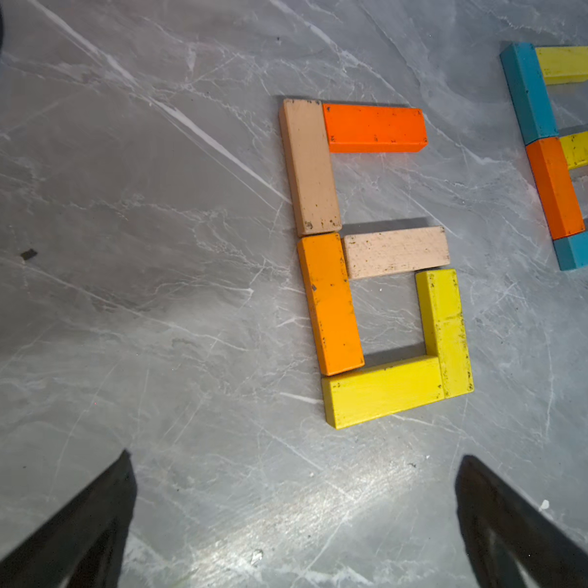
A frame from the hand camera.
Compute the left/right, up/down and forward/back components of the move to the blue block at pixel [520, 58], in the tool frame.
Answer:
Go 21.2 cm to the right, 13.1 cm up and 31.2 cm forward.
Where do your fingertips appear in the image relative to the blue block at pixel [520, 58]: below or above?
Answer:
The fingertips appear below the blue block at pixel [520, 58] in the image.
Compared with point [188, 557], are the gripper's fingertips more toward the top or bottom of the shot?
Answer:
The gripper's fingertips are closer to the top edge than point [188, 557].
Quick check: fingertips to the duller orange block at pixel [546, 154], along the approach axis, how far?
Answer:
About 26.8 cm along the axis.
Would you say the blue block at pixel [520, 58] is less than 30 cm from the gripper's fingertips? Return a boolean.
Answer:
false
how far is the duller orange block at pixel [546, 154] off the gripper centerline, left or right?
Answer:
Approximately 23.3 cm to the right.
